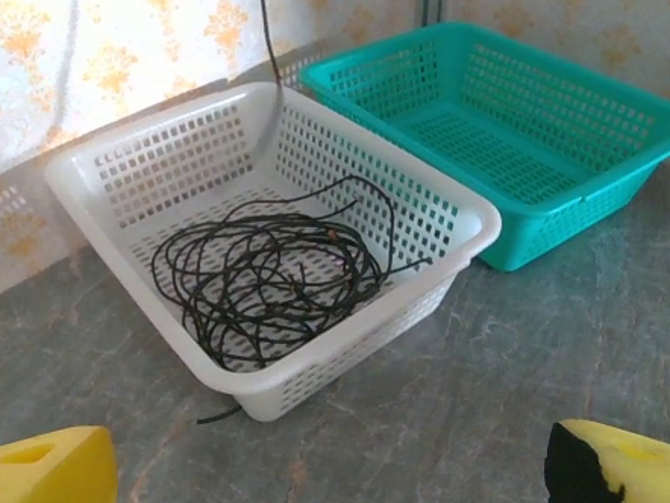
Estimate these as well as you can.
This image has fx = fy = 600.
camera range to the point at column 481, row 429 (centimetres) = 44.4
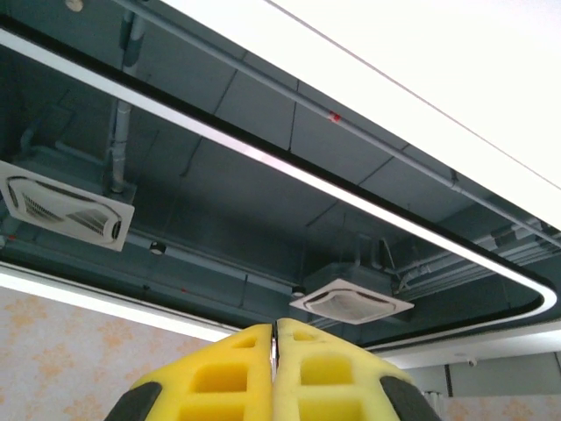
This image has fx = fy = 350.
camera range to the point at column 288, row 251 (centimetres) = 387.8
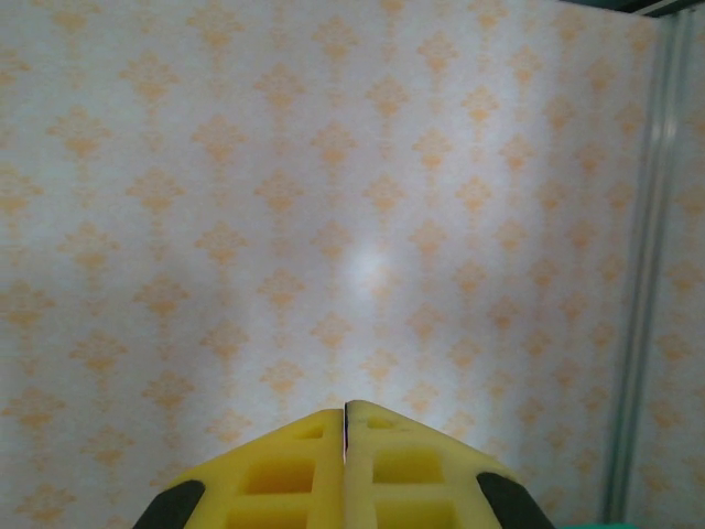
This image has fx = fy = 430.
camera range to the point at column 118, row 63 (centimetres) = 46.0
